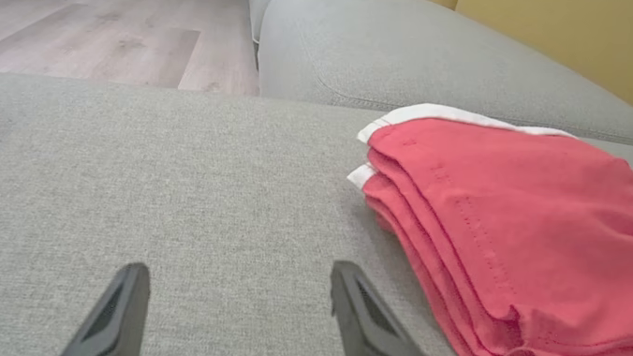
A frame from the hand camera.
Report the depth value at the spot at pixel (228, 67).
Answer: 1823 mm.
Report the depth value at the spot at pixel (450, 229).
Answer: 210 mm.
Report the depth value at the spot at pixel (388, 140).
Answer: 253 mm.
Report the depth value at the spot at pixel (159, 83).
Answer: 1531 mm.
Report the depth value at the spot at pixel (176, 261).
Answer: 201 mm.
